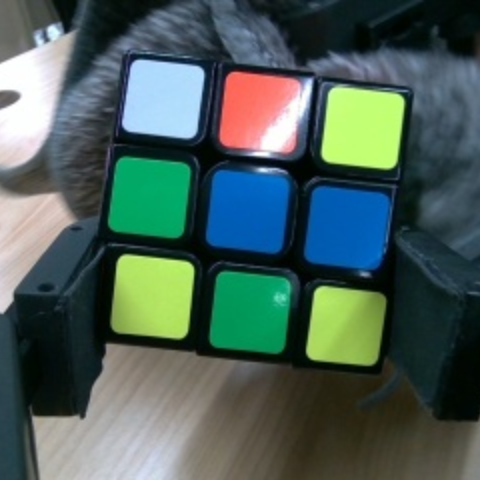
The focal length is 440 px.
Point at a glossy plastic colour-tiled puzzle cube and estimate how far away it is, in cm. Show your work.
Location: (255, 207)
Edge pixels: (234, 356), (270, 70)
Size in pixels = √((270 - 234)² + (356 - 70)²) = 288 px
True size ≈ 5.7 cm
Depth = focal length · true size / size in pixels = 440 · 5.7 / 288 = 8.7 cm
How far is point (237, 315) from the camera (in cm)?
8.4
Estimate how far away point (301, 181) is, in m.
0.089
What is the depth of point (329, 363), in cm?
8.3
